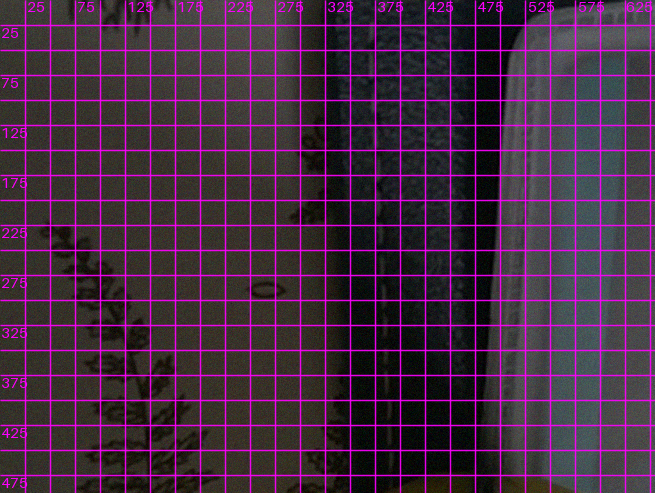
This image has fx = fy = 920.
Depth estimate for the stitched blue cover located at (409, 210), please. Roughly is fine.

about 8 cm

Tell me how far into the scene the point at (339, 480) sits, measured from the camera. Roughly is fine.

about 9 cm

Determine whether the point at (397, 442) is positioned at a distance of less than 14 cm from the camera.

yes

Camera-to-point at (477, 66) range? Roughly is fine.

about 8 cm

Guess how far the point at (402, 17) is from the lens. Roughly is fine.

about 7 cm

